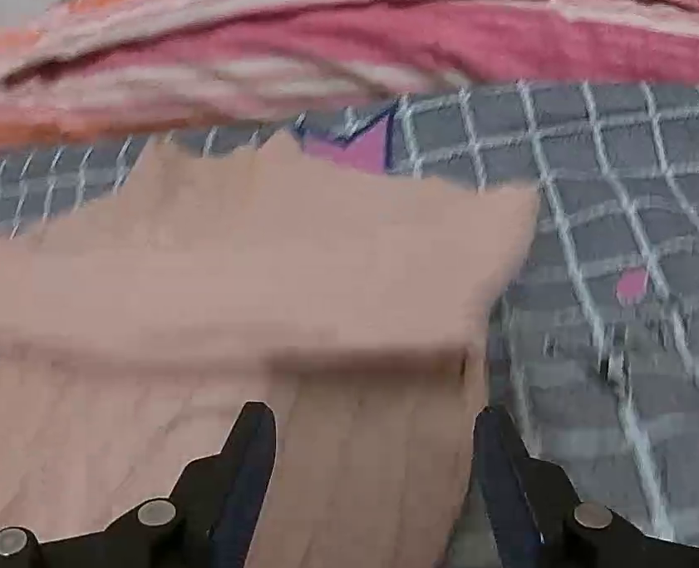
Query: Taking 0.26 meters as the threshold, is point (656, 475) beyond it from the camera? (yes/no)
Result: no
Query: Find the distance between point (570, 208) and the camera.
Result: From the viewpoint of this photo, point (570, 208) is 0.280 meters away.
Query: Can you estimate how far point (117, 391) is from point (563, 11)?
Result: The Euclidean distance from point (563, 11) to point (117, 391) measures 0.375 meters.
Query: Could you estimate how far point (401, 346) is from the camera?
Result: In camera coordinates, point (401, 346) has a depth of 0.196 meters.
